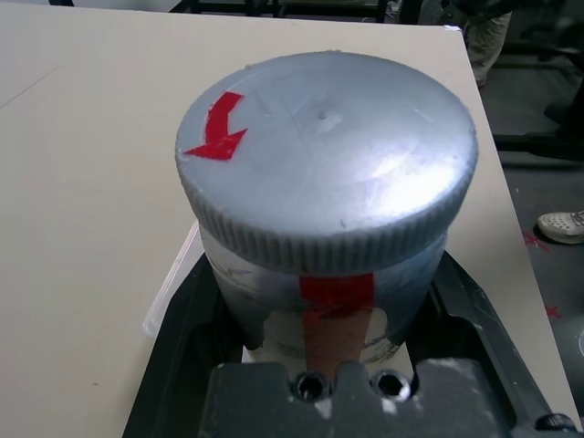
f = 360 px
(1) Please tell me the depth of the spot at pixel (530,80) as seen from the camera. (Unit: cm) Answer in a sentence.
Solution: Along the camera's viewing axis, the spot at pixel (530,80) is 189.0 centimeters out.
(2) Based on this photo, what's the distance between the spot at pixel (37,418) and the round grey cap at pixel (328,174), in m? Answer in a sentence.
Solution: The estimated distance from the round grey cap at pixel (328,174) to the spot at pixel (37,418) is 0.247 meters.
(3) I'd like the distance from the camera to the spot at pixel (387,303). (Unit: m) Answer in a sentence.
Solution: From where the picture was taken, the spot at pixel (387,303) is about 0.072 meters away.
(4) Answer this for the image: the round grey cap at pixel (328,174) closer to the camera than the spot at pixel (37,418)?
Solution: yep
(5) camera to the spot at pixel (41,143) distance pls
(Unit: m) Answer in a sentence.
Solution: The spot at pixel (41,143) appears at a camera distance of 0.383 meters.
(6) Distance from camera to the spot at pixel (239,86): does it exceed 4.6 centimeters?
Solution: yep
